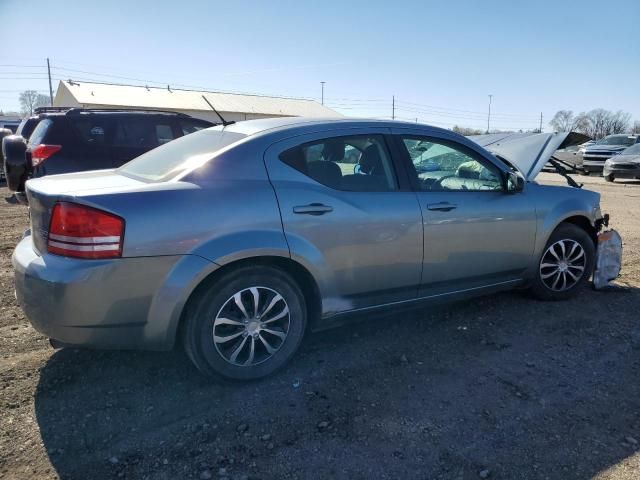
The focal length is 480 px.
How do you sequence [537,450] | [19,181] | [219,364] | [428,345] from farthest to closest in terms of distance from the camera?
[19,181]
[428,345]
[219,364]
[537,450]

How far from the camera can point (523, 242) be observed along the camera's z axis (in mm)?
4125

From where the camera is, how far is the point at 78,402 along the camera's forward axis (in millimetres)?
2850

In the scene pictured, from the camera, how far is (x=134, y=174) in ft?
10.8

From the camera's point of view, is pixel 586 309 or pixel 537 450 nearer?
pixel 537 450

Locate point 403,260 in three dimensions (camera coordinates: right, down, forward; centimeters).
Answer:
(60, 15, 346)

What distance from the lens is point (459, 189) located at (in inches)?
150

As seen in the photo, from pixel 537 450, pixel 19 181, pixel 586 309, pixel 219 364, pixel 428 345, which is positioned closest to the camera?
pixel 537 450

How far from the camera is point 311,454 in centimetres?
245

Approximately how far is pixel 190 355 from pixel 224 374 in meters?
0.24

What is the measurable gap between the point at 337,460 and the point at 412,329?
172cm

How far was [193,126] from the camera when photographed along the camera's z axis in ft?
26.9

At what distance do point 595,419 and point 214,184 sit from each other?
2585mm

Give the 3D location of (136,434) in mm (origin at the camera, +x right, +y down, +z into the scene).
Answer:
(-982, 1041, 2594)

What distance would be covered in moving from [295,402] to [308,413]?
0.14 meters

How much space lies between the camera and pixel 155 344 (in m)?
2.83

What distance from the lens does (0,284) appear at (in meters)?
4.78

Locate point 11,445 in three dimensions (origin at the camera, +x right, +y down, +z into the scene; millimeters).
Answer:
(-1573, 1048, 2471)

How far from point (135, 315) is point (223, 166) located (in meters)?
1.01

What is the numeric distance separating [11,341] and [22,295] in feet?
3.54

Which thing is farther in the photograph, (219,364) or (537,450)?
(219,364)

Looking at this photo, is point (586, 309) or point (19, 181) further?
point (19, 181)

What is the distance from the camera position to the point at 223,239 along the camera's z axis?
2814 millimetres
